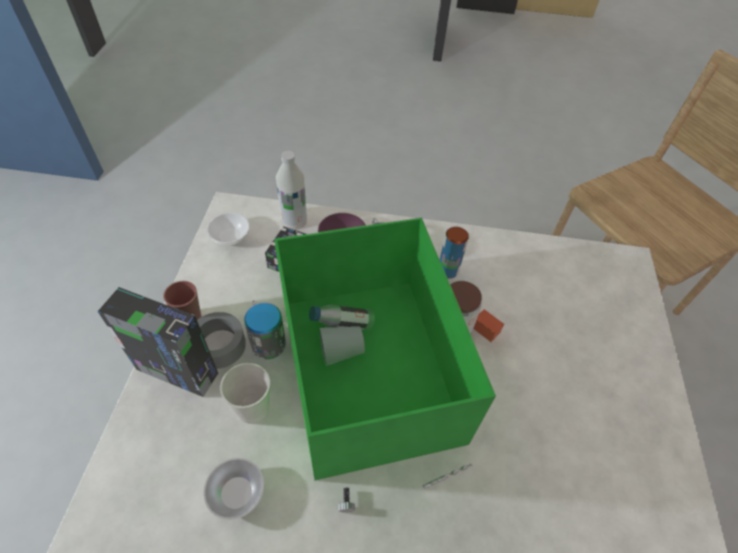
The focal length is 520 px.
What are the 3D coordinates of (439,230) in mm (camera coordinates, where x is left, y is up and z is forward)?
(-182, 118, 1333)

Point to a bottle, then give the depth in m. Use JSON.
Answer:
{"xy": [291, 193], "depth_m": 1.215}

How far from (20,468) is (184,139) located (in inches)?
61.31

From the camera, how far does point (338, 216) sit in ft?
4.295

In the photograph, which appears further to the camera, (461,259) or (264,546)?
(461,259)

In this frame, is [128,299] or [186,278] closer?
[128,299]

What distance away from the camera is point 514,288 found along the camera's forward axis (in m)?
1.230

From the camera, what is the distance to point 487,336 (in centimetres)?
113.0

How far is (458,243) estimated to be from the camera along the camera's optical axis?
3.721 ft

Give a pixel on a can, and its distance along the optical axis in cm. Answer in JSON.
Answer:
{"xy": [266, 330], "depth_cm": 100.2}

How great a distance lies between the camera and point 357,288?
1.189m

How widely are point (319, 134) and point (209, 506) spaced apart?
199.6 cm

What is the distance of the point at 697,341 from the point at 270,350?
1.643 metres

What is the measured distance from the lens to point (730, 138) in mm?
1567

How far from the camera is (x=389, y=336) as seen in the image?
113.0 cm

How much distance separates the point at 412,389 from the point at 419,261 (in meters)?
0.269

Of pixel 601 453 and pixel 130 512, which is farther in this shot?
pixel 601 453

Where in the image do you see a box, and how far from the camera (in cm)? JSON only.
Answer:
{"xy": [160, 340], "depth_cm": 87.8}

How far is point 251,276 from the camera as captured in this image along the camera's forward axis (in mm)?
1219

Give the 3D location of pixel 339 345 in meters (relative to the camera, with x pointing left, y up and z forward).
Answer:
(0.060, -0.137, 1.034)
